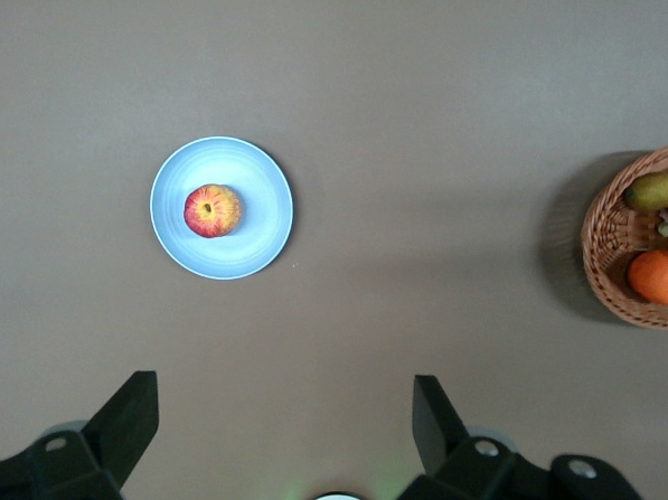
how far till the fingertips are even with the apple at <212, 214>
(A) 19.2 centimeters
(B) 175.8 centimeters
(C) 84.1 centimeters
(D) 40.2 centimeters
D
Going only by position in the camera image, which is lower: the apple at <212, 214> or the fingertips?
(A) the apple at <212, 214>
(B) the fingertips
B
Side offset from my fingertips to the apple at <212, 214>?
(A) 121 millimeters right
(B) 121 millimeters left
B
